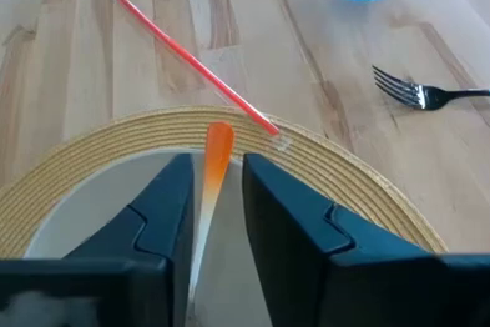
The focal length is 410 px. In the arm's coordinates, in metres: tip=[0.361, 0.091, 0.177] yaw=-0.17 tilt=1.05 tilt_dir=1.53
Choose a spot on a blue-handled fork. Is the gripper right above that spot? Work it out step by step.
Blue-handled fork: at (420, 96)
Spot straight below the gripper: (267, 320)
Gap right in the image ≈ 0.141 m
Gap up in the image ≈ 0.160 m
Image right, in the arm's axes = (cos(yaw), sin(yaw)) = (cos(-0.17), sin(-0.17)) = (0.986, -0.169)
Image up, in the arm's axes = (-sin(yaw), cos(yaw)) = (0.169, 0.986)
Move = gap right × image right + gap up × image up = 0.141 × (0.986, -0.169) + 0.160 × (0.169, 0.986) = (0.166, 0.134) m
New position = tip + move = (0.361, 0.091) + (0.166, 0.134) = (0.527, 0.225) m
Length of the move = √(0.166² + 0.134²) = 0.213 m
Lined up (within 0.02 m)? 0.213 ≥ 0.02, so no
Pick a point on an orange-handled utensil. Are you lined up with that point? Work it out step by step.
Orange-handled utensil: at (221, 132)
Spot straight below the gripper: (267, 320)
Gap right in the image ≈ -0.014 m
Gap up in the image ≈ 0.089 m
Image right, in the arm's axes = (cos(yaw), sin(yaw)) = (cos(-0.17), sin(-0.17)) = (0.986, -0.169)
Image up, in the arm's axes = (-sin(yaw), cos(yaw)) = (0.169, 0.986)
Move = gap right × image right + gap up × image up = -0.014 × (0.986, -0.169) + 0.089 × (0.169, 0.986) = (0.001, 0.090) m
New position = tip + move = (0.361, 0.091) + (0.001, 0.090) = (0.362, 0.181) m
Length of the move = √(0.001² + 0.090²) = 0.090 m
Lined up (within 0.02 m)? 0.090 ≥ 0.02, so no
